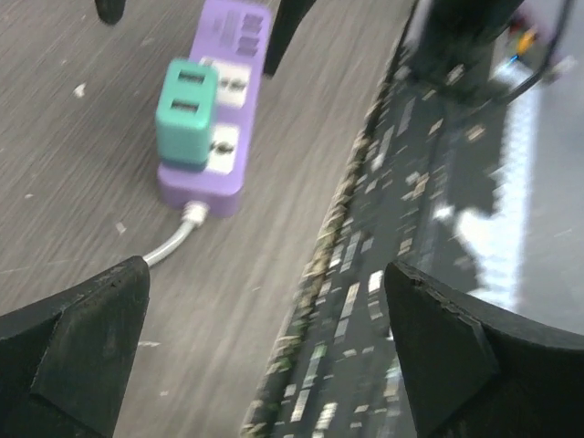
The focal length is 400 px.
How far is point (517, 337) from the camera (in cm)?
7.4
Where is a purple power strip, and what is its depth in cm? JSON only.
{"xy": [234, 26], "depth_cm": 27.8}
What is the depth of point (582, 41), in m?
0.404
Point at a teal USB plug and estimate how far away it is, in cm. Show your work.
Position in the image: (191, 86)
Edges: (177, 167), (193, 62)
Apparent size = √((193 - 177)² + (167 - 62)²) = 106 px
Actual size ≈ 5.5 cm
Depth = focal length × actual size / apparent size = 400 × 5.5 / 106 = 20.8 cm
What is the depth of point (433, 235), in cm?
27.6
